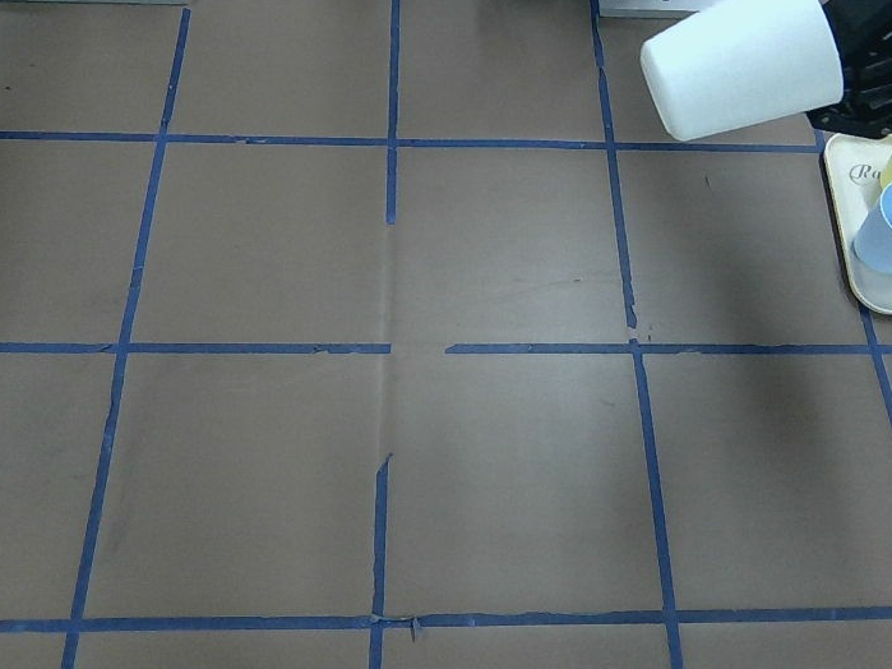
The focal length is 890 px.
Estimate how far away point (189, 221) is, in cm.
91.0
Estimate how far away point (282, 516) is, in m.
0.77
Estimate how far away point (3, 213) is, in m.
0.91
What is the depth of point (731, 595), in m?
0.76
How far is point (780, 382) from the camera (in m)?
0.86
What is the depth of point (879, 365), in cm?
86.5
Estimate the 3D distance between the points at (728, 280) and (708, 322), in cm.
5.3
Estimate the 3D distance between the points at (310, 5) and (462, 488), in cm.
58.7
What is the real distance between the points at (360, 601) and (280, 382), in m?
0.21
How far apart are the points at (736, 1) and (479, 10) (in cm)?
65.1
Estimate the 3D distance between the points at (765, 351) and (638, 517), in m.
0.21
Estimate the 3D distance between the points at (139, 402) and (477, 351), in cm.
31.6
